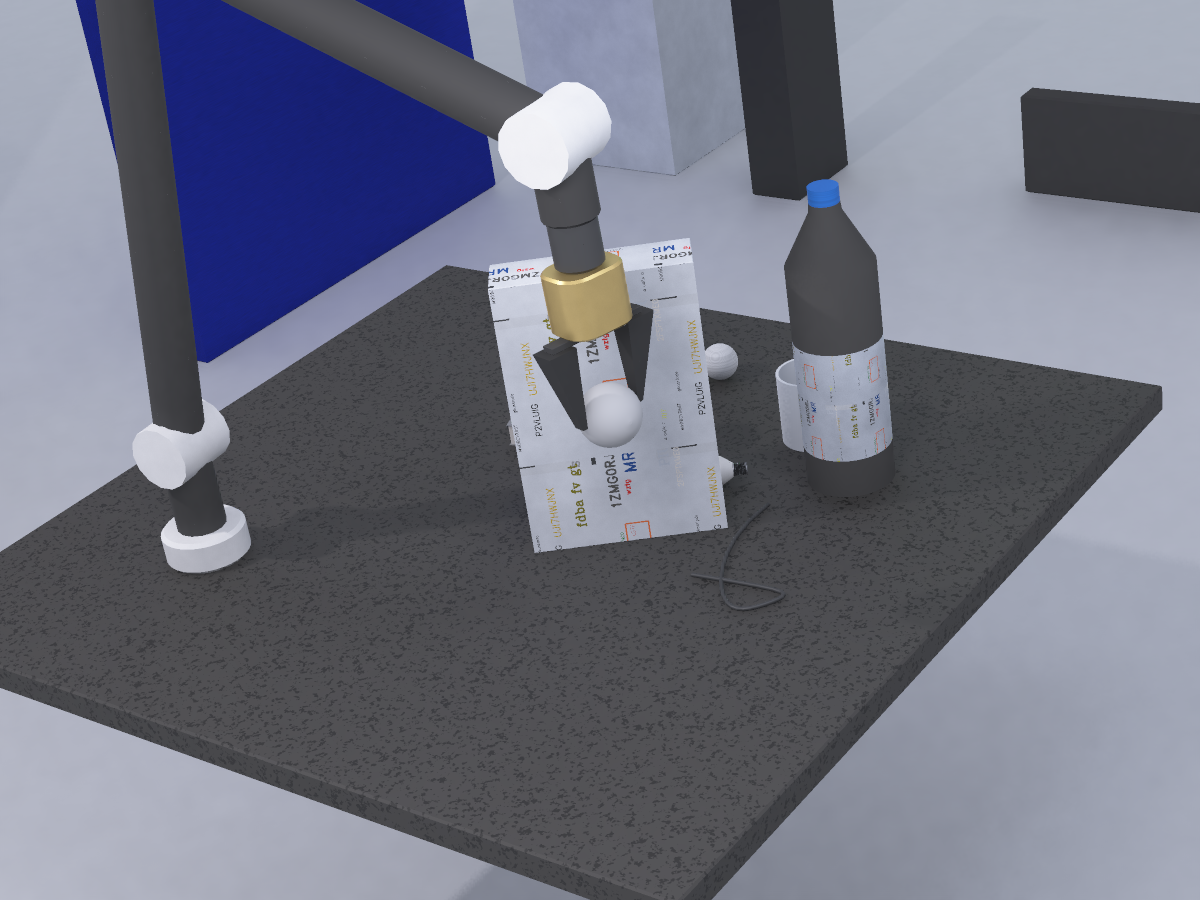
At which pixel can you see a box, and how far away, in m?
(671, 434), 2.149 m

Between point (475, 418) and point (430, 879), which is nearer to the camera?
point (475, 418)

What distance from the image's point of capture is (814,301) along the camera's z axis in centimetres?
212.5

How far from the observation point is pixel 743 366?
2502mm

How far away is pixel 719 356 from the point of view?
2457 mm

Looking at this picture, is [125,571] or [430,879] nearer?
[125,571]

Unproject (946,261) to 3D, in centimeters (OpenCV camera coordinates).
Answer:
(64.1, -34.9, 418.4)

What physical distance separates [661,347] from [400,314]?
0.721 m

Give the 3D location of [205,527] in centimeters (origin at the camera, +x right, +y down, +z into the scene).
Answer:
(-39.4, 7.7, 225.7)

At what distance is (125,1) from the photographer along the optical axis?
1.967 metres

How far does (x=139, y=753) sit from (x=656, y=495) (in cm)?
123.3

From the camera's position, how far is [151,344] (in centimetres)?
215.3

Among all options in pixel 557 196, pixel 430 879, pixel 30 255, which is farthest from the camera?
pixel 30 255

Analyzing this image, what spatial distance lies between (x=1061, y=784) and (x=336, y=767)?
117.2 centimetres

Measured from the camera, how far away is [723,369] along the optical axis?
8.066 ft

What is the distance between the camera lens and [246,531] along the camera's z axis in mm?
2283

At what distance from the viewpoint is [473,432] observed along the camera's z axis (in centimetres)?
245.3

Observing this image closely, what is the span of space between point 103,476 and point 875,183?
5.466ft
